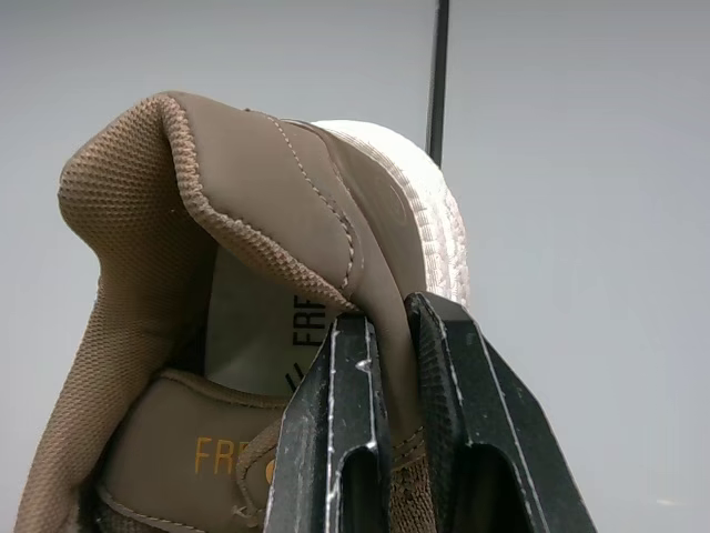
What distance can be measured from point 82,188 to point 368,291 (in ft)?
0.176

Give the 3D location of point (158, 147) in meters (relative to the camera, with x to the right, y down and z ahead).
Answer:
(-0.034, -0.021, 0.075)

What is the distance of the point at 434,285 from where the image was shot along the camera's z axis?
0.126 meters

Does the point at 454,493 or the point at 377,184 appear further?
the point at 377,184

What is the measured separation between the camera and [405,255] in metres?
0.112

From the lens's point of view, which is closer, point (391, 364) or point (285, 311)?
point (391, 364)

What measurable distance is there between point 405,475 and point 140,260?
2.79 inches

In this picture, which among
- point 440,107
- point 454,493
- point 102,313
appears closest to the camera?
point 454,493

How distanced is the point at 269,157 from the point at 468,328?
0.048m

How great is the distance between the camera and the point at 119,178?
0.244 feet

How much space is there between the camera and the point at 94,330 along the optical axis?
0.102 meters

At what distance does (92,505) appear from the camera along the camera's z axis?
0.102 metres

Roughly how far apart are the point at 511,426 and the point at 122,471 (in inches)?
3.67

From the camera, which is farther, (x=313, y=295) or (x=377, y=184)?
(x=377, y=184)

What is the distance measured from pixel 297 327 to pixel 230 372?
0.073 ft

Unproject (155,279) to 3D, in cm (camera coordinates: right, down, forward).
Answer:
(-4.5, 0.2, 10.0)

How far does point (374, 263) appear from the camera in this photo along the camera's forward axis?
0.295 ft

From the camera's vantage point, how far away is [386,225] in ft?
0.361

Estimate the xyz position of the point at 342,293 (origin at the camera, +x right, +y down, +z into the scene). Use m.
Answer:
(-0.002, 0.004, 0.083)

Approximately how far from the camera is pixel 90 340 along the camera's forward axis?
0.103 metres

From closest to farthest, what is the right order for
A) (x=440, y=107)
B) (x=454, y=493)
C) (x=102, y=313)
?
(x=454, y=493), (x=102, y=313), (x=440, y=107)

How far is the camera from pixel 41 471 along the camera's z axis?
0.097m
